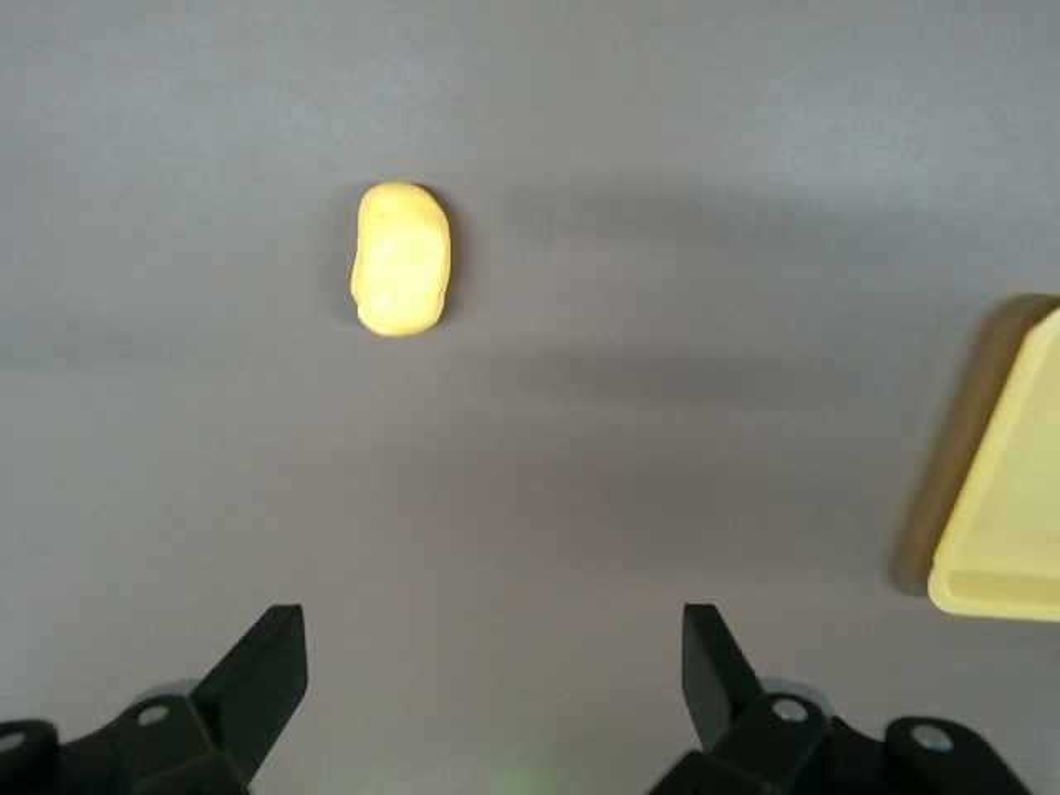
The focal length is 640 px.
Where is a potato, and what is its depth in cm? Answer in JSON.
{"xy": [401, 262], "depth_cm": 36.3}
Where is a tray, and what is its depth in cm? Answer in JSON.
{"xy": [994, 590], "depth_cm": 52.2}
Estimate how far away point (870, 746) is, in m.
0.103
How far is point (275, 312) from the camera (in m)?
0.417
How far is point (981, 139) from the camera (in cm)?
39.9
